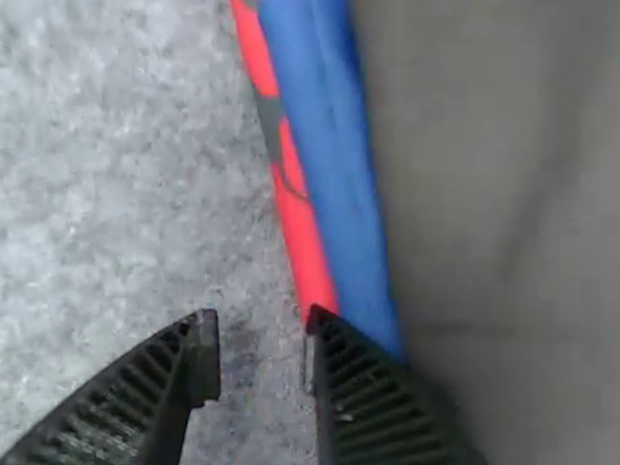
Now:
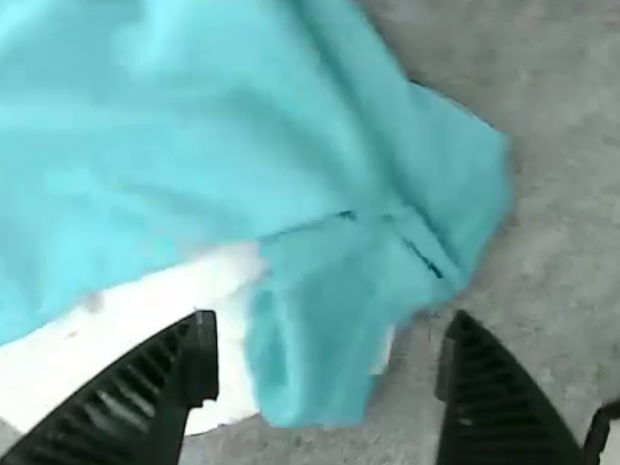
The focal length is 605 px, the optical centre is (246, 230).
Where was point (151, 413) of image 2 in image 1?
on the gripper
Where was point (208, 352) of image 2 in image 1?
on the gripper
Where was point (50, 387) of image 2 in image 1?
out of view
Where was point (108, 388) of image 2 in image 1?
on the gripper
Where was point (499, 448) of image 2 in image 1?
on the gripper
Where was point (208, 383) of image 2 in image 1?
on the gripper
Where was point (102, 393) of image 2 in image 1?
on the gripper
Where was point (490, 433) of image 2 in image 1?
on the gripper
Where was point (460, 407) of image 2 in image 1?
on the gripper
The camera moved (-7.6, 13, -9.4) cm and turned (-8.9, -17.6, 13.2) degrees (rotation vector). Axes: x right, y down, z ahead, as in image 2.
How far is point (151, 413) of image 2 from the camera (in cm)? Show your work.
In image 1: it moves with the camera, so can't triangulate
Depth by eye ≈ 9.8 cm
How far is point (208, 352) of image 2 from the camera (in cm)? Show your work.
In image 1: it moves with the camera, so can't triangulate
Depth by eye ≈ 12.1 cm
